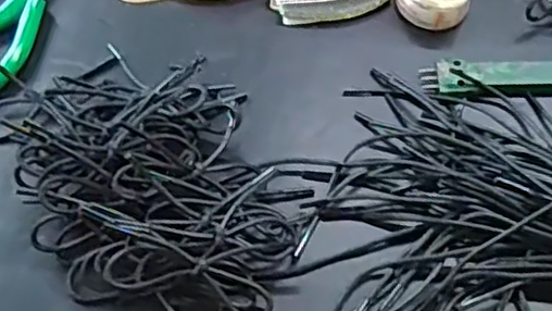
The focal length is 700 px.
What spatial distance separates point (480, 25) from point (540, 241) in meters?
0.153

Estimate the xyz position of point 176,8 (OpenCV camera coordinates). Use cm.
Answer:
(-5.9, -9.0, 42.5)

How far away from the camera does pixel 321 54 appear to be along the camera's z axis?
40.5 cm

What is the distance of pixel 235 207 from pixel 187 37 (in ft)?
0.418

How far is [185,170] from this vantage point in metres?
0.339

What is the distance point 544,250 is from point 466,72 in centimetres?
11.0

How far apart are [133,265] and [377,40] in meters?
0.191

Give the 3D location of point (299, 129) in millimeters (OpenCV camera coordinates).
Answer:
(13, -14, 375)

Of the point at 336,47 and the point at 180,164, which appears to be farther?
the point at 336,47

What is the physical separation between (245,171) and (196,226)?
4.7 cm

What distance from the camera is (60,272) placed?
1.130 feet

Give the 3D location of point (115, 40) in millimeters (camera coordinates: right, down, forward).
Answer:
(-92, -67, 413)

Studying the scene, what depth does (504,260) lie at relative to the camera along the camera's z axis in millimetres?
321

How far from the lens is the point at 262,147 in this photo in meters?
0.367

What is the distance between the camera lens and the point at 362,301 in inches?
12.75

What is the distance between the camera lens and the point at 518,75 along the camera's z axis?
1.230 ft

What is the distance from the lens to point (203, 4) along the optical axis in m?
0.425

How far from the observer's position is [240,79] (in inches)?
15.44

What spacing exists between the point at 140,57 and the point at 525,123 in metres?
0.218

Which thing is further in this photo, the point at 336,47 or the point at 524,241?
the point at 336,47
